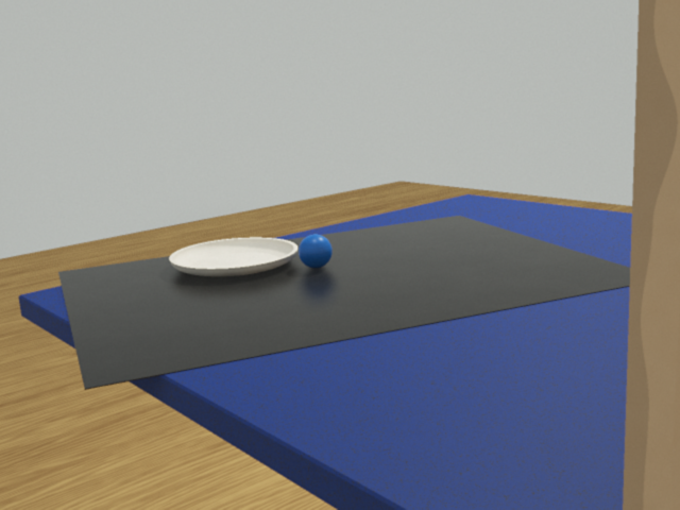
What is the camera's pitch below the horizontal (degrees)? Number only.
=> 14
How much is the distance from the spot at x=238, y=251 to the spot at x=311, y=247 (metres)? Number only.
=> 0.16
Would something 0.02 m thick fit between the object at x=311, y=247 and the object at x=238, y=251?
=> no
